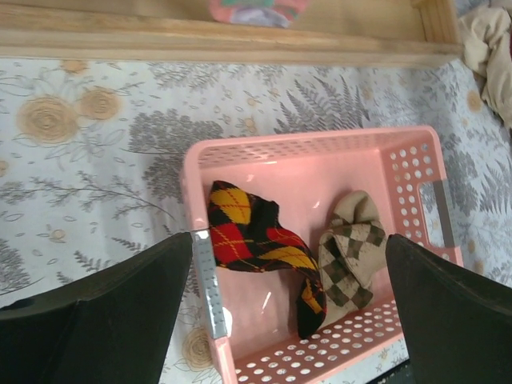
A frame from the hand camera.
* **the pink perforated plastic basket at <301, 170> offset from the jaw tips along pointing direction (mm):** 194
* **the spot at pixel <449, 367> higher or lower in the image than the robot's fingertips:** lower
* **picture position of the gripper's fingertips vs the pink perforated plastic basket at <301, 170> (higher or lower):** lower
